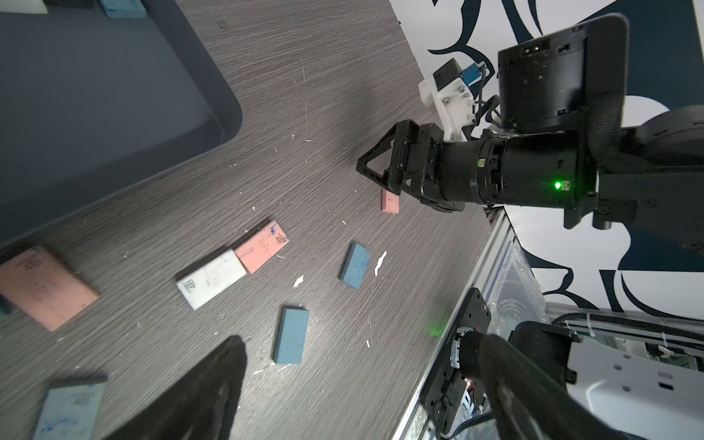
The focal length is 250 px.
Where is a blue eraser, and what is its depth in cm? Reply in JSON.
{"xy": [294, 316], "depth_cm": 23.7}
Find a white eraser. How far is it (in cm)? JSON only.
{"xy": [199, 286], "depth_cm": 19.3}
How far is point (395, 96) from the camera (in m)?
0.397
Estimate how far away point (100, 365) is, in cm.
16.2
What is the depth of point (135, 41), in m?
0.197
